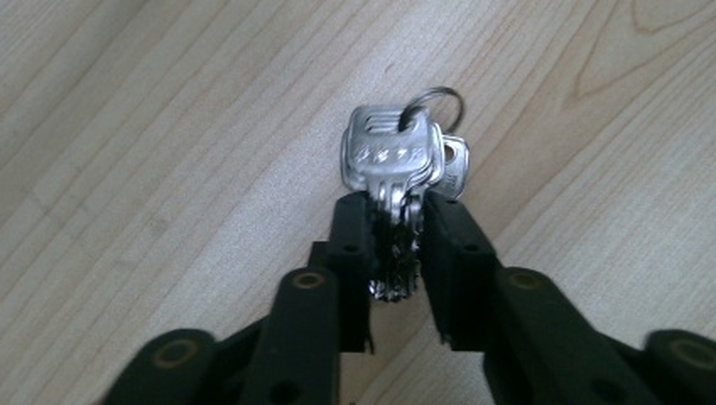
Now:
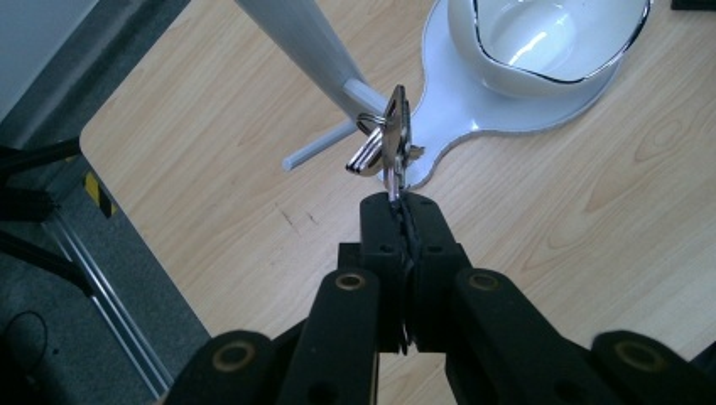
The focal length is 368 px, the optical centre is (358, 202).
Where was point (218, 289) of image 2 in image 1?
out of view
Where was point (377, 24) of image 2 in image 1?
out of view
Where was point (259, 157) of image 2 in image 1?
out of view
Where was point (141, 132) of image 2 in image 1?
out of view
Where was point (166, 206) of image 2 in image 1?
out of view
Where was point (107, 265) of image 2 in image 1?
out of view
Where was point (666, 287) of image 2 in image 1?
out of view
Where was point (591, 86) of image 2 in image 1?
out of view
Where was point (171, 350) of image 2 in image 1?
out of view
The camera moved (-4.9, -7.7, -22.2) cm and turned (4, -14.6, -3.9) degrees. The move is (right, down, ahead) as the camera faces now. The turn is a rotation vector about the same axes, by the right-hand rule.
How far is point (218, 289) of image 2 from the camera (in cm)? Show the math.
In image 1: out of view, so can't triangulate
Depth by eye ≈ 39.0 cm
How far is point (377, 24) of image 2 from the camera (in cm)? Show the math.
In image 1: out of view, so can't triangulate
Depth by eye ≈ 37.1 cm
